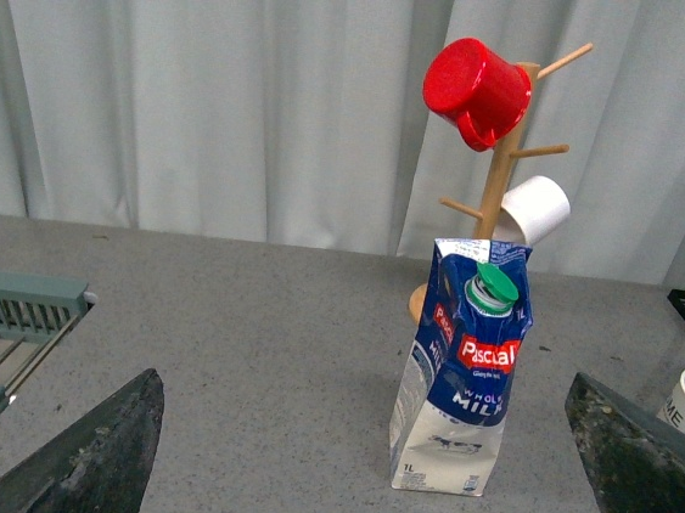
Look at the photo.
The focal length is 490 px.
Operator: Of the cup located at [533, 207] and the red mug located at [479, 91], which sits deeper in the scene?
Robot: the cup
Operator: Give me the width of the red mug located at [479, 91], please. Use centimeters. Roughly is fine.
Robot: 9 cm
